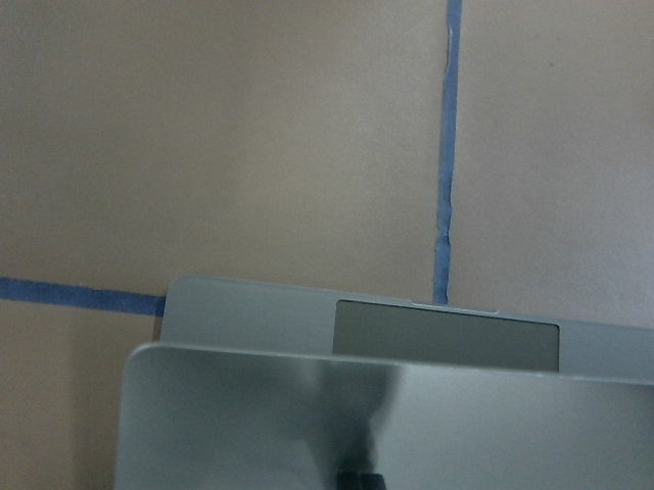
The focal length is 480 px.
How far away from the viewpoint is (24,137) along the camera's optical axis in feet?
0.767

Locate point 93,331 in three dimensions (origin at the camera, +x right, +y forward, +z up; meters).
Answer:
(-0.112, 0.228, -0.040)

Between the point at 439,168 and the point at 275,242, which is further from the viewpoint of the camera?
the point at 439,168

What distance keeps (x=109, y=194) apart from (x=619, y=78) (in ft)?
1.122

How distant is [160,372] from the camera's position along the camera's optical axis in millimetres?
169

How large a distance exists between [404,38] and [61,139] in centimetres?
20.4

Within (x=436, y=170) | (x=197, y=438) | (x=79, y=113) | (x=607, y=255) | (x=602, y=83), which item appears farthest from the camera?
(x=602, y=83)

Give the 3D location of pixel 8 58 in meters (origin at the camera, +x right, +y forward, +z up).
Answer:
(-0.160, 0.237, 0.095)

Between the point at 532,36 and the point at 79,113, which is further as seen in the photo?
the point at 532,36

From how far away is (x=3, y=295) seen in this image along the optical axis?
0.726 feet

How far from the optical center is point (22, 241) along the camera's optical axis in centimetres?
22.7

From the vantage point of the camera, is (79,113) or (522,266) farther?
(522,266)

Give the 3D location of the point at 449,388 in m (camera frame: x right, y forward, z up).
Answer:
(0.048, 0.186, -0.055)

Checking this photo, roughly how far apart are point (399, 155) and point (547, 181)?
0.102 meters

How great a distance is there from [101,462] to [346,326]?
13.3 cm

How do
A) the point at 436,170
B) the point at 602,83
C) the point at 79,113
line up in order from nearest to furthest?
the point at 79,113 < the point at 436,170 < the point at 602,83

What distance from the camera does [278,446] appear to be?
0.170 m

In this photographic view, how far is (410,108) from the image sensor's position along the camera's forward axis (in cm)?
28.9

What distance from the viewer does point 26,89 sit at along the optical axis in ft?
0.779

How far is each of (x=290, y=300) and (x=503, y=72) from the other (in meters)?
0.205

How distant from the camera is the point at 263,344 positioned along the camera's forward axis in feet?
0.781

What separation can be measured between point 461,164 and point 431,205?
0.034 m

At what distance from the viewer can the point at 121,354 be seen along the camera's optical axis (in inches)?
9.02
